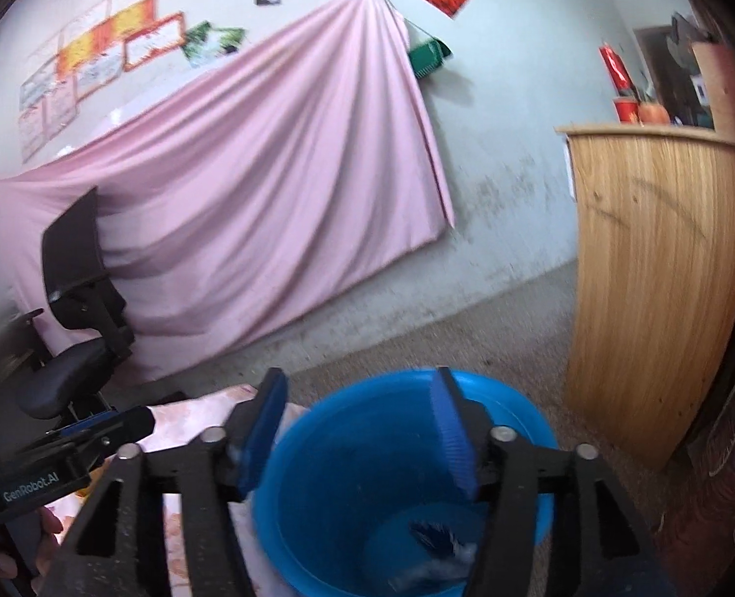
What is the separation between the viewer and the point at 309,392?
1082mm

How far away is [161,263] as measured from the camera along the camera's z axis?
2.860 feet

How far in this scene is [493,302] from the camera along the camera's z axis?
4.384 ft

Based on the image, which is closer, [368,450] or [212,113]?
[368,450]

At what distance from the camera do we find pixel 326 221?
0.99 m

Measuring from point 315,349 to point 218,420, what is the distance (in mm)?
928

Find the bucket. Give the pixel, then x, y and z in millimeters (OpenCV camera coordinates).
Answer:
[312, 503], at (-58, 225, 271)

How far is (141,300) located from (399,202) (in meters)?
1.01

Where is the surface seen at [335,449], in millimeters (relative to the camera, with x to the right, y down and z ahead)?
(-36, 177, 320)

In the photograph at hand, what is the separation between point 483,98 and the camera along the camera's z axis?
106.9 centimetres

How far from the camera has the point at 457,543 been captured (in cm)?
30.7

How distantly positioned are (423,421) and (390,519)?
19.5 centimetres

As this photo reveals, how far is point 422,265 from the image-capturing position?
1.23m

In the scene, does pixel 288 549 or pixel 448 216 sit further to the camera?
pixel 448 216

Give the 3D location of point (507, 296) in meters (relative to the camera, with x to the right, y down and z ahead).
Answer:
(0.675, -0.010, 1.349)

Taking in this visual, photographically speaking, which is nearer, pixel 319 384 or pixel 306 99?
pixel 306 99

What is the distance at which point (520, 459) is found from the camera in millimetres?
66

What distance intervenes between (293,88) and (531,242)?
128.7 cm
